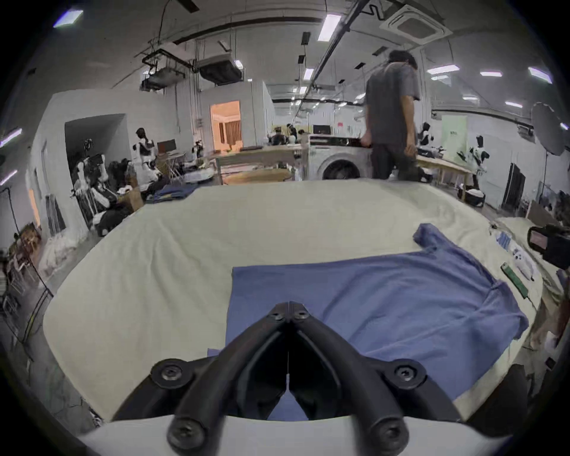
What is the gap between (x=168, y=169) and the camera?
3459mm

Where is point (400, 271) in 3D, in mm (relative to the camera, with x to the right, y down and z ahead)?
(241, 90, 294)

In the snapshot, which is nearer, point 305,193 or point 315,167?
point 305,193

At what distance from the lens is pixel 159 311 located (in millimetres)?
236

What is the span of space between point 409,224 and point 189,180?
3923 millimetres

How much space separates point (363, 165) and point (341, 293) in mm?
1356

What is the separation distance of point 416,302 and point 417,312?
2.1cm

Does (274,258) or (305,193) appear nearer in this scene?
(274,258)

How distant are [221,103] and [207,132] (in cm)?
119.3

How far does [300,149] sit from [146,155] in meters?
3.222

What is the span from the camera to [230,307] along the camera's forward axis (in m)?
0.260

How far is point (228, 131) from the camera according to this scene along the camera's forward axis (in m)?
5.307

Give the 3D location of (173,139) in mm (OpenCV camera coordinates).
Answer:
(-3521, -2793, 4068)

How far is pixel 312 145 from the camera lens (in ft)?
4.035

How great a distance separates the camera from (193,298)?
0.274 metres

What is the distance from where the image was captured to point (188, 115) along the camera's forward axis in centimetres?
417.3

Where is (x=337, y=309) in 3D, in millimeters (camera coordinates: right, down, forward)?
(84, 130, 245)

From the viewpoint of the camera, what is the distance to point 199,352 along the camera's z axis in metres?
0.186

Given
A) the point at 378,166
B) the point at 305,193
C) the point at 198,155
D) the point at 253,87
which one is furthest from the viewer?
the point at 253,87

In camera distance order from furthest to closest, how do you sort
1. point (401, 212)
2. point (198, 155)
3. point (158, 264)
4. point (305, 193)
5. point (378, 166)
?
1. point (198, 155)
2. point (378, 166)
3. point (305, 193)
4. point (401, 212)
5. point (158, 264)

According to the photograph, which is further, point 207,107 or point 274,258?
point 207,107

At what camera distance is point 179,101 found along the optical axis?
3.829 metres

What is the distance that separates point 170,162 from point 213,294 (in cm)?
454.6
